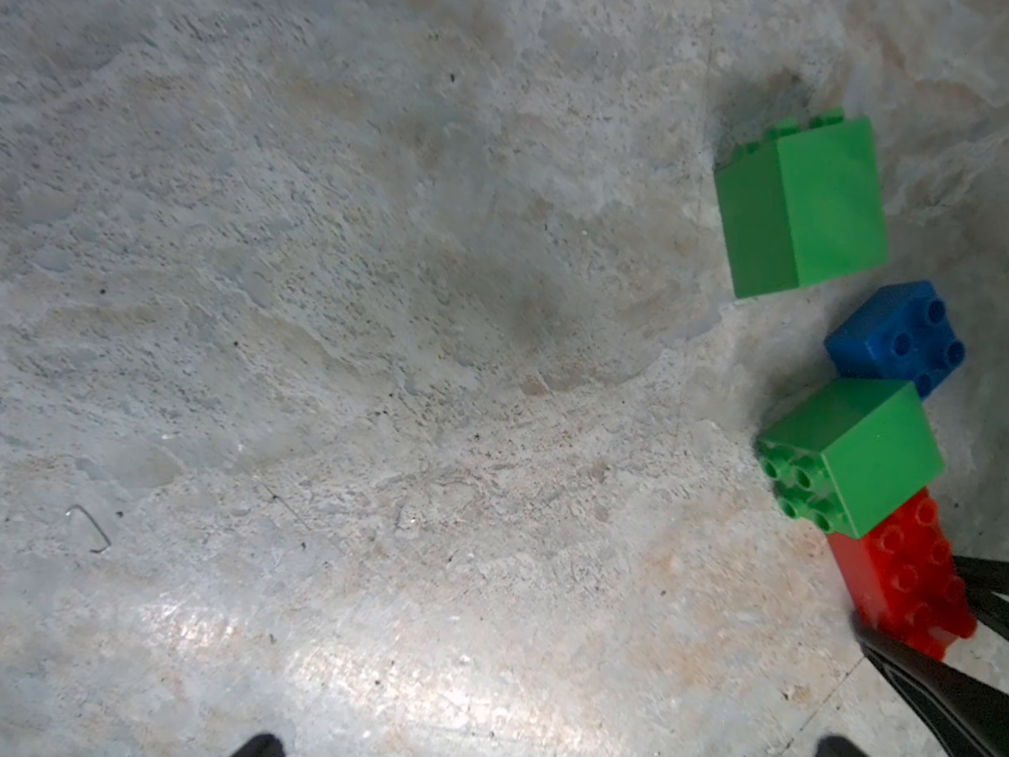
**which direction does the green brick near 850,452 have to move sideways to be centered in the pic?**
left

**Is the blue lego brick near 894,339 narrow enough for gripper fingers that max out at 2 centimeters? Write 1 for yes and 0 for no.**
0

**Camera directions only: what left/right, up/down and forward/back move takes the blue lego brick near 894,339 to the green brick near 850,452?**
2.0 centimeters to the left, 3.4 centimeters down, 1.0 centimeters back

